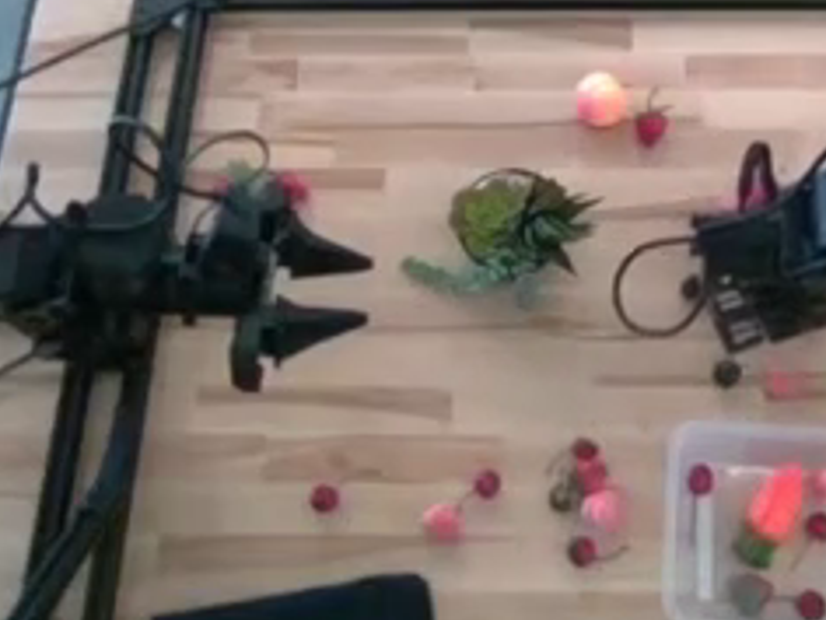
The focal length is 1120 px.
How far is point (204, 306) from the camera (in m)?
0.878
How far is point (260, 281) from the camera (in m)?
0.885
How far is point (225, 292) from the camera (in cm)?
87.5
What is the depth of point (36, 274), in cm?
84.9
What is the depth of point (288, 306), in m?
0.863
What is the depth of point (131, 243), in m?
0.798
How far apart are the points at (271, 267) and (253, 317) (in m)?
0.081
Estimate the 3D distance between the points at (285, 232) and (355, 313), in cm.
10.0
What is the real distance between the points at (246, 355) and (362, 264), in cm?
14.5
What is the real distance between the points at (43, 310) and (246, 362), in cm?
16.5
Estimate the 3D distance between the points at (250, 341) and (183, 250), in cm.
11.1
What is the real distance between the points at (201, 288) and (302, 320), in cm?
8.4
